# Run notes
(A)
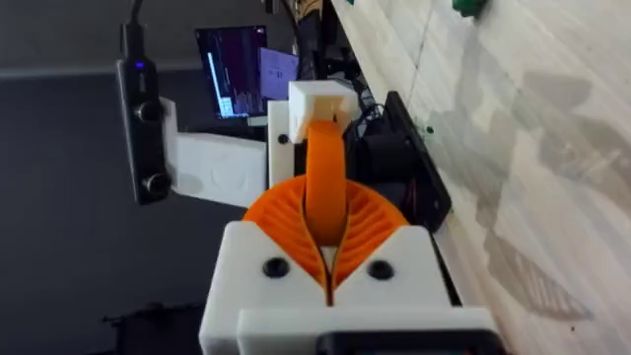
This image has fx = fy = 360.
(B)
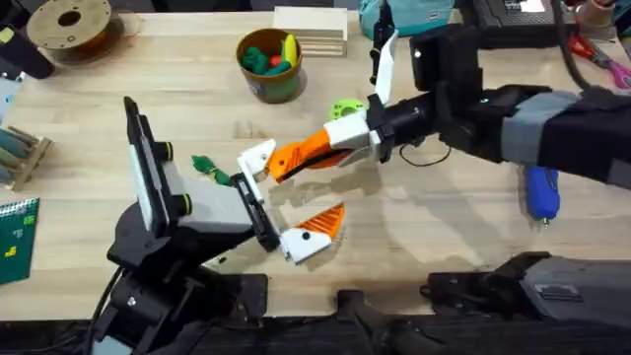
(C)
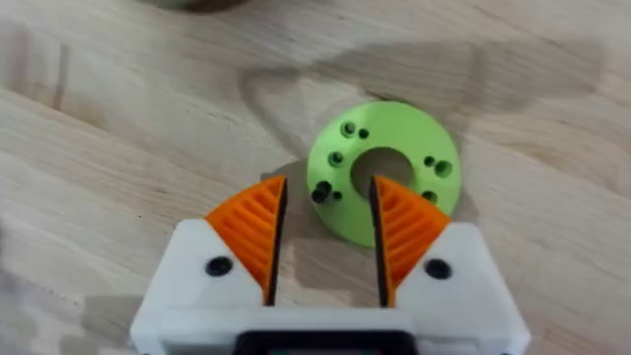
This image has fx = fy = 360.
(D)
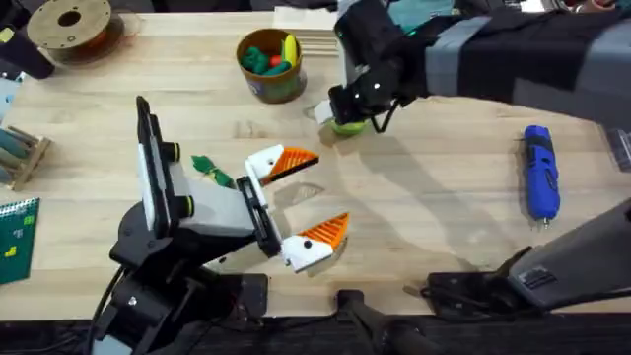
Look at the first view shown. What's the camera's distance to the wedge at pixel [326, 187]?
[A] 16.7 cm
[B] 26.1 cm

A

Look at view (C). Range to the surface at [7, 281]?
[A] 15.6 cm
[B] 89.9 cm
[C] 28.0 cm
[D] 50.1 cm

C

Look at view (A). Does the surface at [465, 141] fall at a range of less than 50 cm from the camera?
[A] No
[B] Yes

B

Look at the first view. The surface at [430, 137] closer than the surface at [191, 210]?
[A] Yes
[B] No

A

